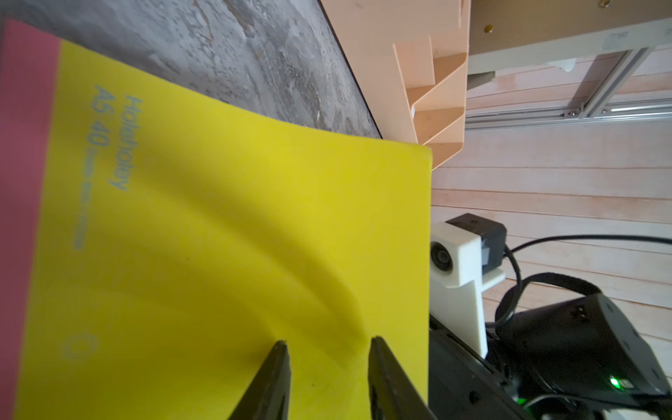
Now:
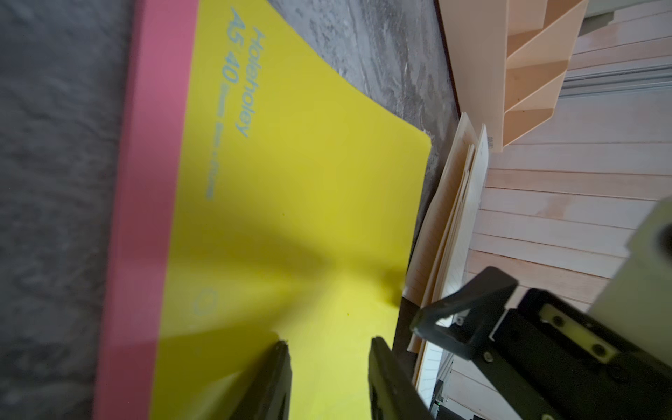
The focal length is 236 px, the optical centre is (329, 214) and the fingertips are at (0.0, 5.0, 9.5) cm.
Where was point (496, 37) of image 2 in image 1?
[397, 90]
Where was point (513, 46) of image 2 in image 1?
[416, 96]
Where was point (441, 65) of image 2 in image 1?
[360, 108]
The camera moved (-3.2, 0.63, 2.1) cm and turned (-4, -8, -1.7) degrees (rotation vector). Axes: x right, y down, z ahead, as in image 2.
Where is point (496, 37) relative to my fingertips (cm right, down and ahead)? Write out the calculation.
In image 1: (397, 90)
Lens distortion: small
With the camera's turn undone = (397, 90) rotated by (4, 8, 1.7) degrees = (443, 63)
Shift in x = 443 - 496 = -53 px
Pixels from centre = 443 - 329 = 114 px
Depth = (focal length * move right - pixels from centre * move ahead) / shift = (236 * (-3.2) - 114 * 2.1) / (-53) = (-755.2 - 239.4) / (-53) = -994.6 / (-53) = 18.8 cm
Right of the camera: about 13.3 cm
Down from the camera: about -13.3 cm
Offset = (right, down, depth) - fingertips = (13.3, -13.3, 18.8) - (0.0, 5.0, 9.5) = (13.3, -18.3, 9.3) cm
Would the fingertips close on that exact spot? no
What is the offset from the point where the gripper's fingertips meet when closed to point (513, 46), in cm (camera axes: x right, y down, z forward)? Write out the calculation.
In image 1: (416, 96)
Lens distortion: small
With the camera's turn undone = (416, 96) rotated by (4, 8, 1.7) degrees = (464, 69)
Shift in x = 464 - 513 = -49 px
Pixels from centre = 464 - 329 = 135 px
Depth = (focal length * move right - pixels from centre * move ahead) / shift = (236 * (-3.2) - 135 * 2.1) / (-49) = (-755.2 - 283.5) / (-49) = -1038.7 / (-49) = 21.2 cm
Right of the camera: about 16.6 cm
Down from the camera: about -14.2 cm
Offset = (right, down, depth) - fingertips = (16.6, -14.2, 21.2) - (0.0, 5.0, 9.5) = (16.6, -19.2, 11.7) cm
Would the fingertips close on that exact spot? no
